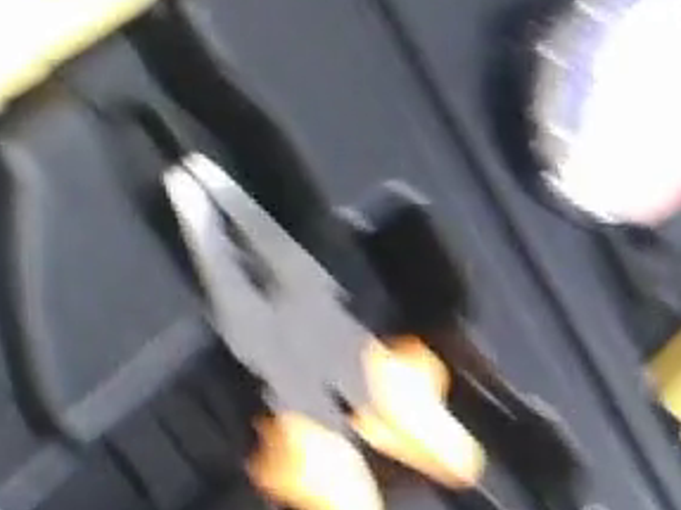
[request] How much farther from the camera is the spot at pixel (463, 321) than the spot at pixel (155, 209)? Roughly is fine.
[reply] 4 centimeters
[request] Where along the depth axis is the spot at pixel (60, 297), counting from the camera? Roughly is fine.
[reply] 19 centimeters
[request] Report the depth value at the spot at pixel (613, 273). Roughly is fine.
[reply] 27 centimeters
[request] Need to know if the spot at pixel (402, 423) is further from the camera than the spot at pixel (675, 252).
[reply] No
[request] Under 20 centimeters from the camera, the spot at pixel (679, 88)?
[reply] No
